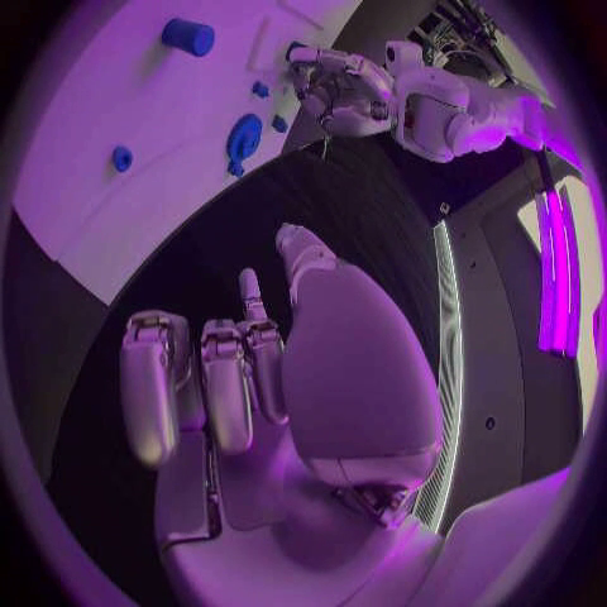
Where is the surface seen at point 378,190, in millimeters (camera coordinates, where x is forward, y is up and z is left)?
(1340, 831, -728)

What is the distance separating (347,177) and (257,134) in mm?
1187

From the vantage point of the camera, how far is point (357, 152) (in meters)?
1.39

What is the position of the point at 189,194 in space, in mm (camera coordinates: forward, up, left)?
(178, 114, 144)

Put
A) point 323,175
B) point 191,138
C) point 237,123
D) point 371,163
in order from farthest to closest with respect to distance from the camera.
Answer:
point 371,163 > point 323,175 > point 237,123 > point 191,138

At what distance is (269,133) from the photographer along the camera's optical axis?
0.24 metres

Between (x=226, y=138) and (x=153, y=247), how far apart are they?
0.484 feet

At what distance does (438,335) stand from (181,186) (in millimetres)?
1773

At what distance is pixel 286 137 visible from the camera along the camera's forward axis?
29.5 cm

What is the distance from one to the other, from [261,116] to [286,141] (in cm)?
14.2

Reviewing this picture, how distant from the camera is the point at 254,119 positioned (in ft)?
0.56

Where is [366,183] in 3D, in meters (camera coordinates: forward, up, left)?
(1.260, 0.816, -0.569)

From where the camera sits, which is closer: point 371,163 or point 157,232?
point 157,232

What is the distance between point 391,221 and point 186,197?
1515 mm

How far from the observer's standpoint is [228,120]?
14.6 centimetres

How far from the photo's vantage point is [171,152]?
110 mm

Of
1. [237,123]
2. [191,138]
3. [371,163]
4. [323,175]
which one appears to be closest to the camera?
[191,138]

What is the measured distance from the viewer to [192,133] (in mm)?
117

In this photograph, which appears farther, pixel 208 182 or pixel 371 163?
pixel 371 163

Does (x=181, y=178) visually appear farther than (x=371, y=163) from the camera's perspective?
No

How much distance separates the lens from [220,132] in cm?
15.0

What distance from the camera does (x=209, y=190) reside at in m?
0.21

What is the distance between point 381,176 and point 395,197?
9.12 inches
